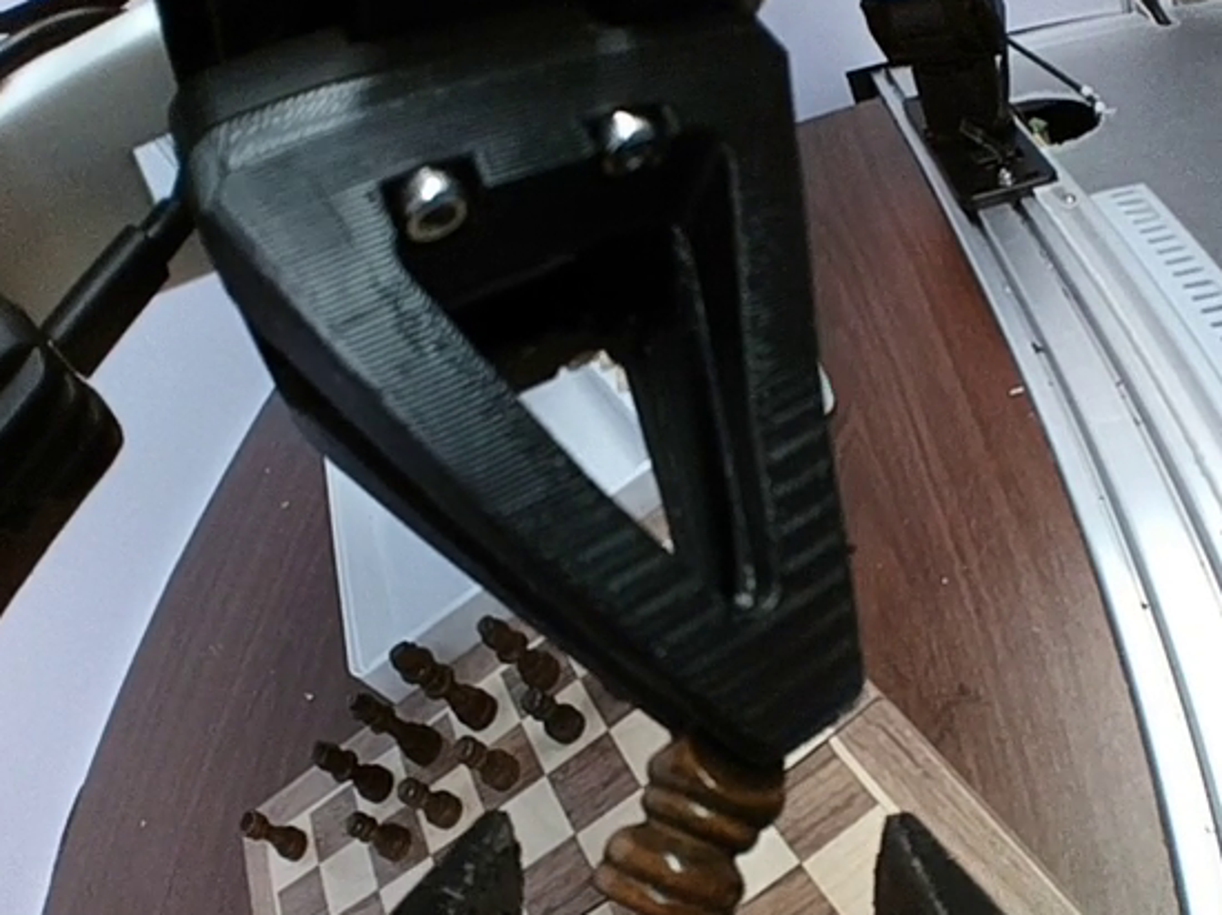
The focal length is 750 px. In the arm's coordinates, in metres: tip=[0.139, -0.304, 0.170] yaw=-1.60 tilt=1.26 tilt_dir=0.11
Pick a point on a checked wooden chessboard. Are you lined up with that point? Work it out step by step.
Checked wooden chessboard: pixel (807, 913)
Where the gripper would land if it went straight down: (701, 851)
Gap right in the image ≈ -0.024 m, ignoring height (the point only appears right of the landing spot because of the viewpoint)
Gap up in the image ≈ 0.017 m, ignoring height (the point only appears below the landing spot because of the viewpoint)
Image right, in the arm's axes = (cos(yaw), sin(yaw)) = (cos(-1.60), sin(-1.60)) = (-0.029, -1.000)
Image up, in the arm's axes = (-sin(yaw), cos(yaw)) = (1.000, -0.029)
Move = gap right * image right + gap up * image up = -0.024 * (-0.029, -1.000) + 0.017 * (1.000, -0.029) = (0.018, 0.024) m
Target = tip + move = (0.139, -0.304) + (0.018, 0.024) = (0.157, -0.280) m
Distance to move = sqrt(0.018^2 + 0.024^2) = 0.030 m
Lined up (within 0.02 m)? 0.030 >= 0.02, so no
